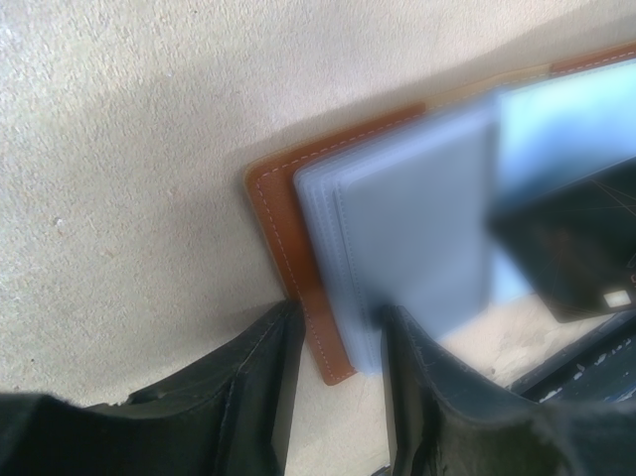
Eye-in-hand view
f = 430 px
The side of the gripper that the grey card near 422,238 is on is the right.
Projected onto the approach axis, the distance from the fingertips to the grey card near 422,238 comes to 13 millimetres.
